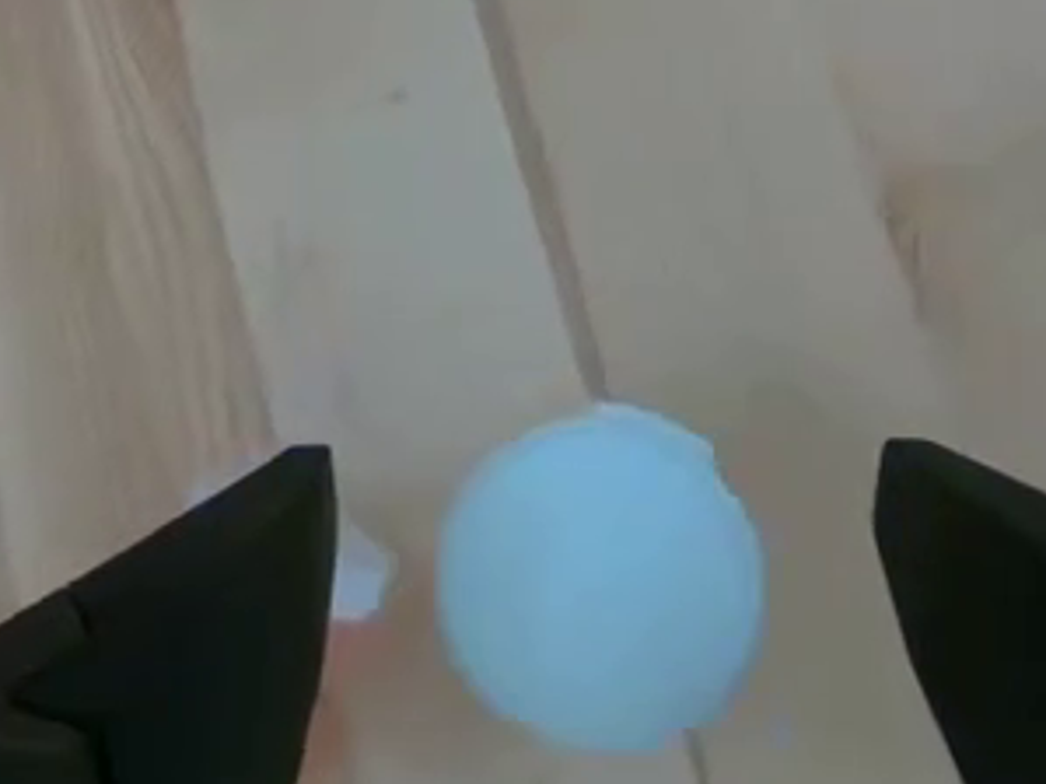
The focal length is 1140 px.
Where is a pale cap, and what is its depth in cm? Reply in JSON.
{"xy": [592, 575], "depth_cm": 8.4}
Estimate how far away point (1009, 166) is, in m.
0.15
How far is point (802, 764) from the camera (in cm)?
14.2
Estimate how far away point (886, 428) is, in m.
0.14
